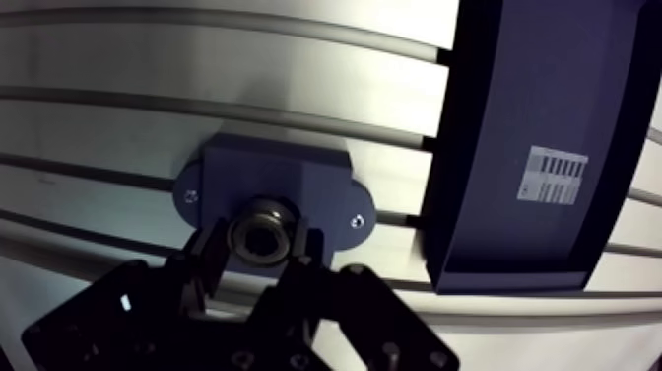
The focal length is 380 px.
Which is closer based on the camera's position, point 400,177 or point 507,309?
point 400,177

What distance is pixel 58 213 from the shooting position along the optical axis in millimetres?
220

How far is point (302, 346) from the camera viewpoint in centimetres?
8.8

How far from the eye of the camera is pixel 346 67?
0.614ft

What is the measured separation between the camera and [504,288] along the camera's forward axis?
8.71 inches

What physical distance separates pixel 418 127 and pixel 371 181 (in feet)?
0.133

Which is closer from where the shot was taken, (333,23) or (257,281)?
(333,23)

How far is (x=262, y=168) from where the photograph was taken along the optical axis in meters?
0.184

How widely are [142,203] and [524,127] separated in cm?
23.7

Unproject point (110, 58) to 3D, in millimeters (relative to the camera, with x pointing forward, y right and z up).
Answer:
(178, -122, 77)

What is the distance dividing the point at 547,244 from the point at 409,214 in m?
0.107

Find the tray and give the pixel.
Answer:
[492, 118]

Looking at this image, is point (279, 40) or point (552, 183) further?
point (552, 183)

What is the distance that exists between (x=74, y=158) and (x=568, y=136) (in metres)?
0.314

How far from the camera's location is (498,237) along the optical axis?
8.96 inches

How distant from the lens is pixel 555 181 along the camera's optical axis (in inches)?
8.32

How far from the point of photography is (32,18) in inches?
6.49

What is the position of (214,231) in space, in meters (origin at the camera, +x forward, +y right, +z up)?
(0.159, -0.049, -0.015)
